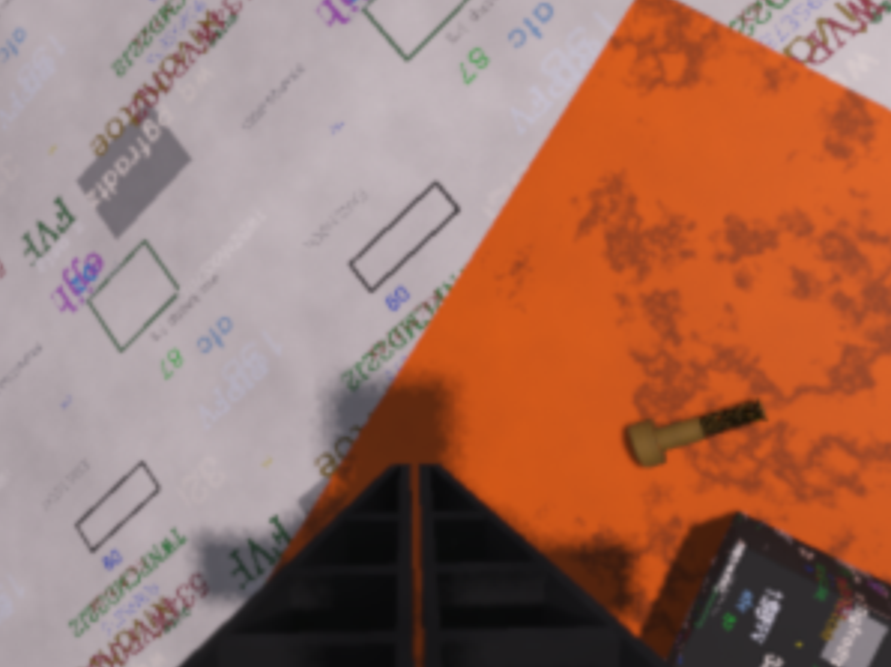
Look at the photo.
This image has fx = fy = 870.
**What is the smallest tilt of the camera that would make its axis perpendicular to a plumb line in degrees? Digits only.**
71

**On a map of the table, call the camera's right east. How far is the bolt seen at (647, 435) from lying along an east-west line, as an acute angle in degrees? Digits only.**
20

